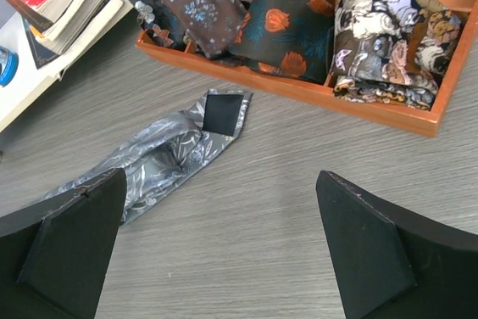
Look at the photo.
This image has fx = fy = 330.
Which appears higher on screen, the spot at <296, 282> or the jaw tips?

the jaw tips

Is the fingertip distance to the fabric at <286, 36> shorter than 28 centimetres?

yes

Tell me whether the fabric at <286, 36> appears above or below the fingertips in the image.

above

